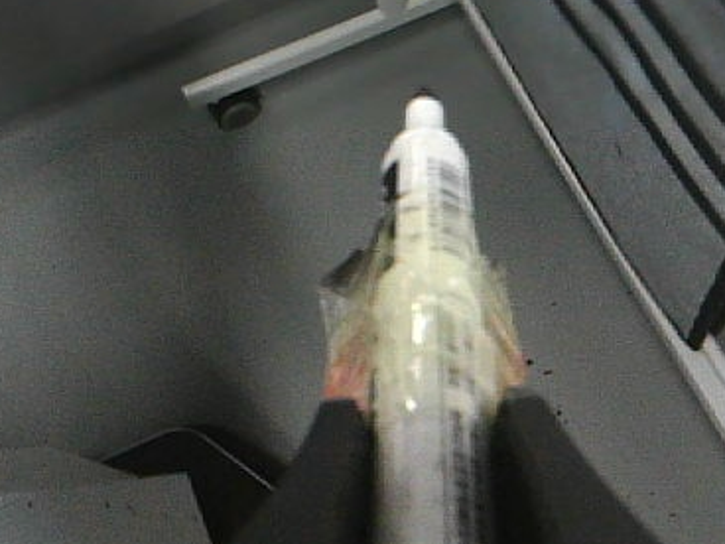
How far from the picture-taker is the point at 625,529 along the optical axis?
8.4 cm

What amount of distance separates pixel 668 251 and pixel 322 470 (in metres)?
0.522

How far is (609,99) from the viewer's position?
22.41 inches

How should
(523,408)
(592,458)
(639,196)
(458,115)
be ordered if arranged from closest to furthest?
(523,408) < (639,196) < (592,458) < (458,115)

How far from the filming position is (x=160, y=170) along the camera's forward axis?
1287 mm

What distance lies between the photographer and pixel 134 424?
1156mm

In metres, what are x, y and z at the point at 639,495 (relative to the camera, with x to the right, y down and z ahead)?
(0.297, 0.239, 1.036)

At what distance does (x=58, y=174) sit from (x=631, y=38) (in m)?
0.965

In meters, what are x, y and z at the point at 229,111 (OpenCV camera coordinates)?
(-0.177, -0.214, 1.290)

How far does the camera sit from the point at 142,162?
1.296m

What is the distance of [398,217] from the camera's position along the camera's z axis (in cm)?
14.1

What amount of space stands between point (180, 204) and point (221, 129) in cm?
11.7

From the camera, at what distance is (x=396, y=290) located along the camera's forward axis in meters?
0.128

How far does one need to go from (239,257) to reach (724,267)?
0.794 meters

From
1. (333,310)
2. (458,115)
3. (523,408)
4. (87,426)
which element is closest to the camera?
(523,408)

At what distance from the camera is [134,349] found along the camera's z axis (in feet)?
3.915

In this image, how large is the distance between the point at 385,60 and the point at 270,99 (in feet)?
0.539

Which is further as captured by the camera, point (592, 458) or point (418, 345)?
point (592, 458)

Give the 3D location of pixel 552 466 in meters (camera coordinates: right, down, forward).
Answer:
(0.019, 0.019, 0.095)

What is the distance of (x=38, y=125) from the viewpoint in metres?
1.335

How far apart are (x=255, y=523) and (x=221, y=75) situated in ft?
4.052

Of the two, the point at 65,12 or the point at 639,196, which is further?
the point at 65,12
